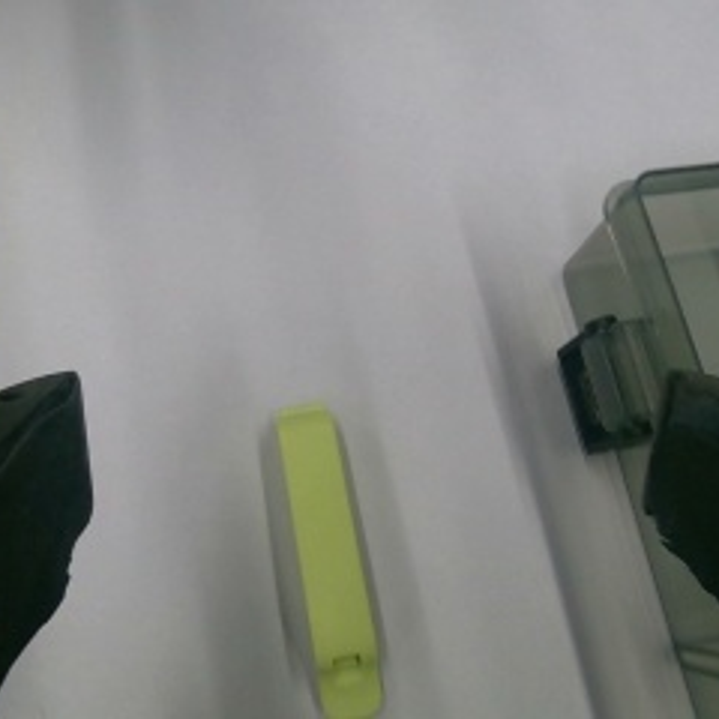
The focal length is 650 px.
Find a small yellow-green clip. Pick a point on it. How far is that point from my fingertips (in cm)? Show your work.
Where the fingertips would meet: at (359, 397), depth ~ 11.2 cm
Small yellow-green clip: at (328, 546), depth ~ 14.1 cm
Forward = object depth - fingertip depth = 14.1 - 11.2 = 2.9 cm
Right of the fingertips ~ -0.4 cm
Down from the fingertips ~ 3.4 cm
Distance = sqrt(forward**2 + right**2 + down**2) = sqrt(2.9**2 + (-0.4)**2 + 3.4**2) = 4.5 cm
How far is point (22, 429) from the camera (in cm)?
7.8
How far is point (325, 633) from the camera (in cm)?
13.6
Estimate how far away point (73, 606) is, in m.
0.145
